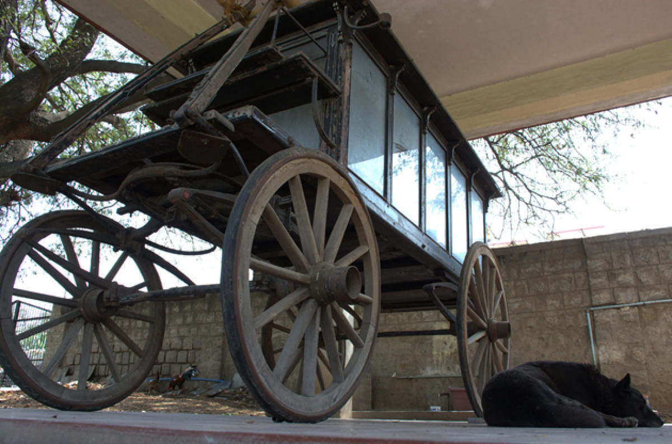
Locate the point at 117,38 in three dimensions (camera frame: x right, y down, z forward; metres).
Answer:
(-2.34, -1.96, 5.58)

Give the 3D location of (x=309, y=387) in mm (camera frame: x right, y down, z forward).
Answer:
(-117, 740, 2328)

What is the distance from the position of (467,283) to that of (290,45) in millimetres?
2343

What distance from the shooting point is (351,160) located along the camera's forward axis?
10.4 ft

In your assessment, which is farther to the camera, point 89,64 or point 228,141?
point 89,64

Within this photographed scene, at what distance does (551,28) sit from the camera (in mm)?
5586

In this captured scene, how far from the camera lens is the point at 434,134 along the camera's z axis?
15.8 ft

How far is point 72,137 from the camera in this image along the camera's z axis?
3133 millimetres

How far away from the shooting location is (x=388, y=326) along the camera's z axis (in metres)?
9.73

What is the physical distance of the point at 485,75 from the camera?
643 centimetres

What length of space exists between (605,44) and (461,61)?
1558mm

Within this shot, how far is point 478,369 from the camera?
4.72 meters

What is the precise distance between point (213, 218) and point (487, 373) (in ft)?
9.16

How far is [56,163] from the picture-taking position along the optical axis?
9.91 feet

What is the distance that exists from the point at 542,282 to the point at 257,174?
24.3 feet

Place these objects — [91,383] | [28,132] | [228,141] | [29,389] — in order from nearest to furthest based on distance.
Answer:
1. [228,141]
2. [29,389]
3. [28,132]
4. [91,383]

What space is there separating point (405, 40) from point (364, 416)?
5227mm

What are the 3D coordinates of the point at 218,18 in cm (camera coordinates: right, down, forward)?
(-128, -221, 565)

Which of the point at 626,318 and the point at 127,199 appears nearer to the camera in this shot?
the point at 127,199

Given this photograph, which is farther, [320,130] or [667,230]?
[667,230]

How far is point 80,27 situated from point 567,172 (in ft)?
31.1

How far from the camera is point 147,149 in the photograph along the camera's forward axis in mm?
2674

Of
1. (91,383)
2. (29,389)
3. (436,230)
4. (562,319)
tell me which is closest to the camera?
(29,389)
